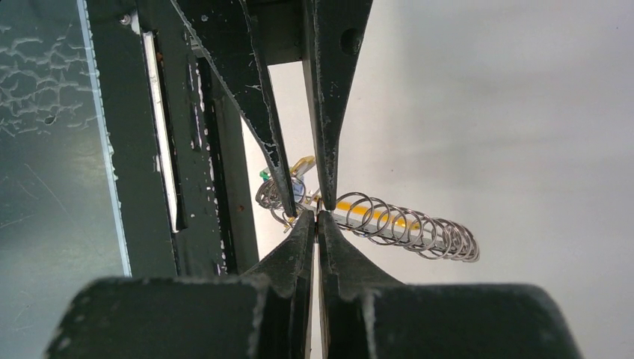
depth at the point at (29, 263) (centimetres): 40
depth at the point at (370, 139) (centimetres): 36
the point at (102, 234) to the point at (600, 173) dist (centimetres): 58
